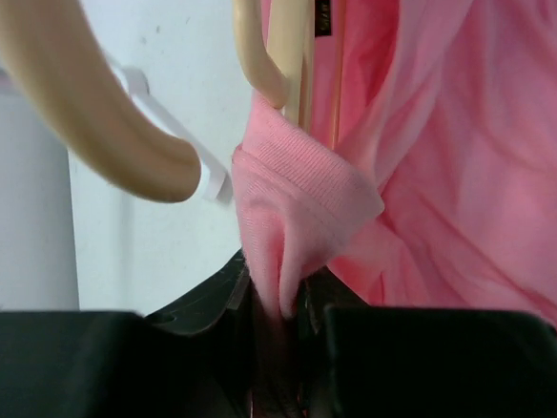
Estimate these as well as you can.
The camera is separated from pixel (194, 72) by 15.4 inches.
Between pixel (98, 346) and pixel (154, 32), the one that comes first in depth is pixel (98, 346).
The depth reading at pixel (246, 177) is 3.9 inches.
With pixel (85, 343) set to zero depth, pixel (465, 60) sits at 8.2 inches.
